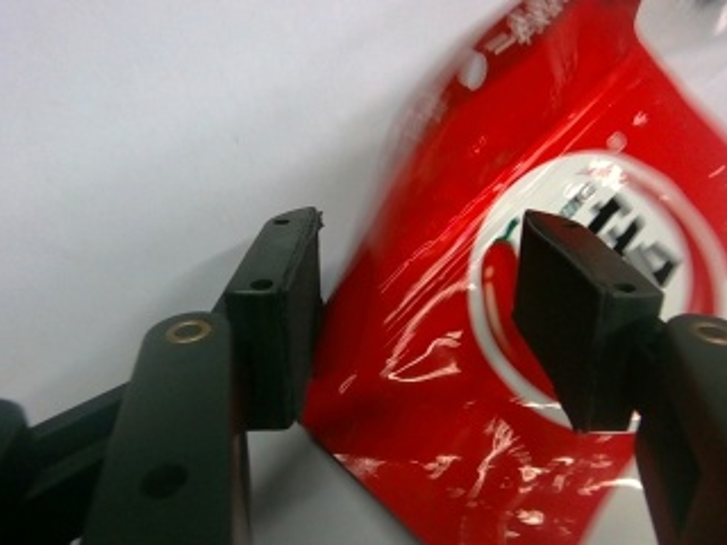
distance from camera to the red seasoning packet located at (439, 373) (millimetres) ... 92
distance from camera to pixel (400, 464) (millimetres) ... 85
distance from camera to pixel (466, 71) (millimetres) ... 122
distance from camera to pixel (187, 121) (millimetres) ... 122
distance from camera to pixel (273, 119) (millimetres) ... 126
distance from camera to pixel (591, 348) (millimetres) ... 76
